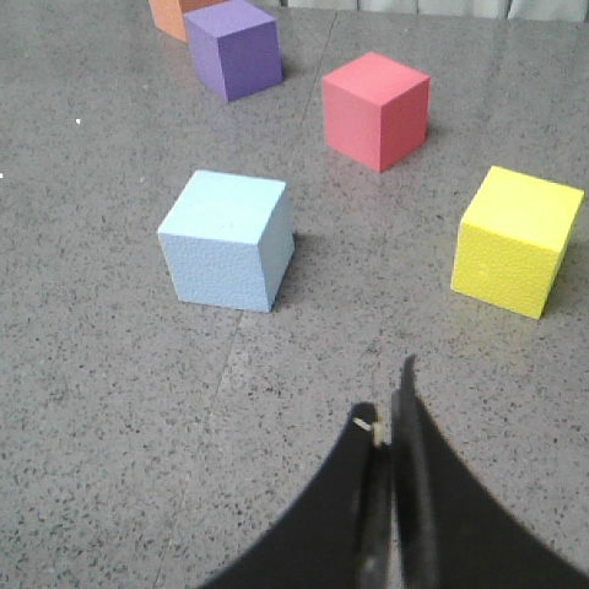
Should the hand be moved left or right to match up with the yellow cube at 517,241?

Right

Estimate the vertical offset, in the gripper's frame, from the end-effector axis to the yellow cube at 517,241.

0.029 m down

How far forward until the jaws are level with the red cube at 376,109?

0.366 m

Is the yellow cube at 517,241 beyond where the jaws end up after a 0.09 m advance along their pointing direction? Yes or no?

Yes

